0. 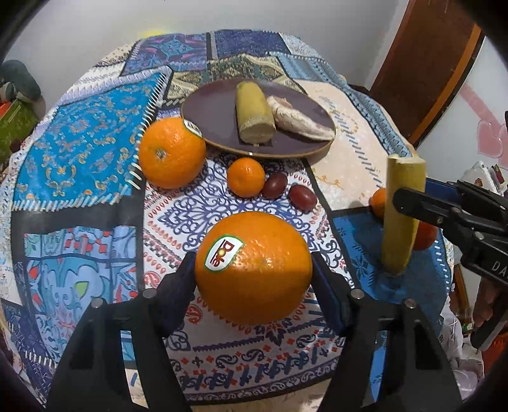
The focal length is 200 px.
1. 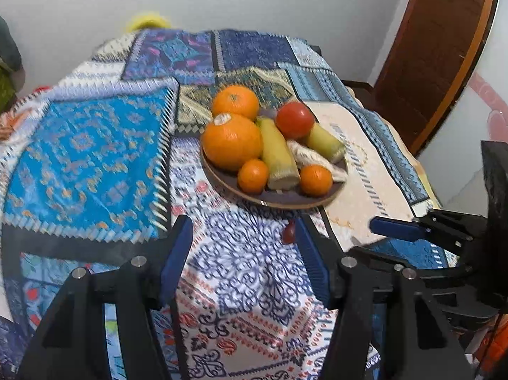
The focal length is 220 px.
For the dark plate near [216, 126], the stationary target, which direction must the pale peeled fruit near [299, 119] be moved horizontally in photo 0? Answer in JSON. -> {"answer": "left"}
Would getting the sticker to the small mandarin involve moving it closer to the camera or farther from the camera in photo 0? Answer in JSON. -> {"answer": "farther"}
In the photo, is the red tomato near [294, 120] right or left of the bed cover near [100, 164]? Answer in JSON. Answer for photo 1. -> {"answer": "right"}
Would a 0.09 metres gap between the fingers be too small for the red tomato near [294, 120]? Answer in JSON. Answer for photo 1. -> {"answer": false}
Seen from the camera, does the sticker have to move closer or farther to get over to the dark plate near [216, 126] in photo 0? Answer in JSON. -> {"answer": "farther"}
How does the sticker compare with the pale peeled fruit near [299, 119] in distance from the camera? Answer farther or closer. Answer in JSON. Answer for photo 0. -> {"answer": "closer"}
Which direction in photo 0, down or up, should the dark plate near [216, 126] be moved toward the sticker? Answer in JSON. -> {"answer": "down"}
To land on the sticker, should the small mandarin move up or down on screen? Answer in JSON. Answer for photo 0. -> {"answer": "down"}
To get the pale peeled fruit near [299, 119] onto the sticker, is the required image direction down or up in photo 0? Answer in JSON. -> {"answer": "down"}
